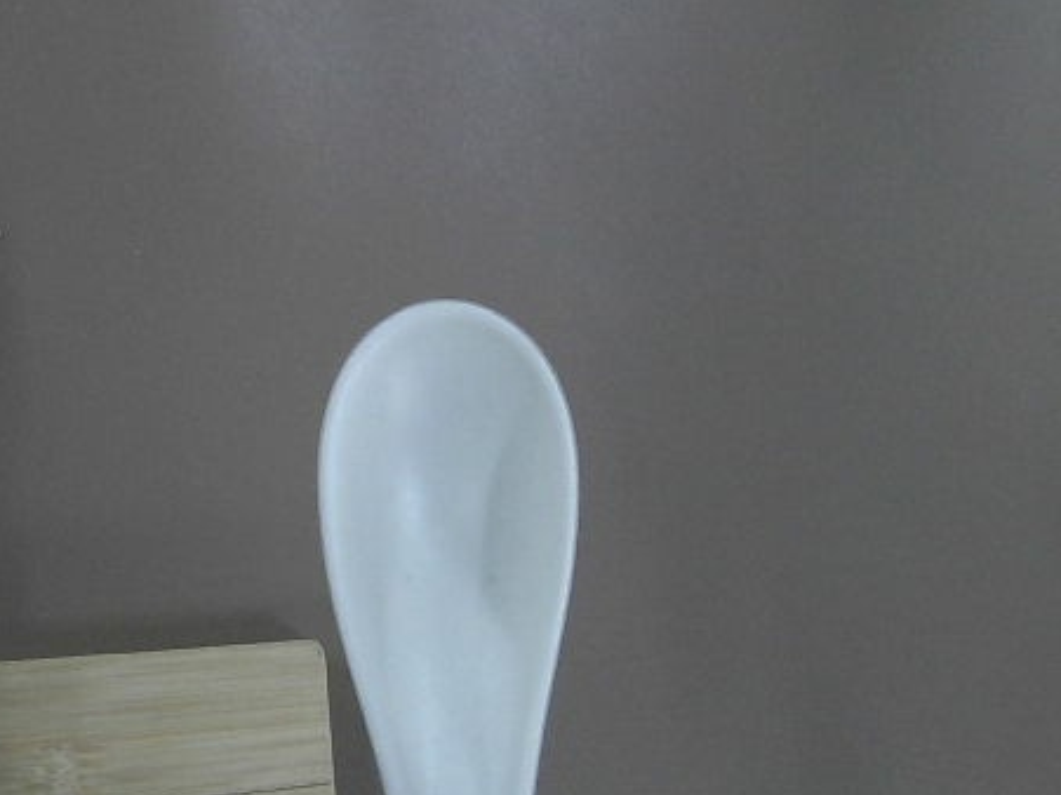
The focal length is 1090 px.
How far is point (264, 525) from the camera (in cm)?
28.1
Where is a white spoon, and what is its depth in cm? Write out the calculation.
Pixel: (448, 443)
Edge pixels: (342, 637), (558, 637)
Size in pixels = 558 − 342 = 216 px
Physical size ≈ 3.2 cm
Depth = focal length × physical size / size in pixels = 1090 × 3.2 / 216 = 16.1 cm
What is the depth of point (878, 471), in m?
0.326
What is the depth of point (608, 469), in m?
0.306
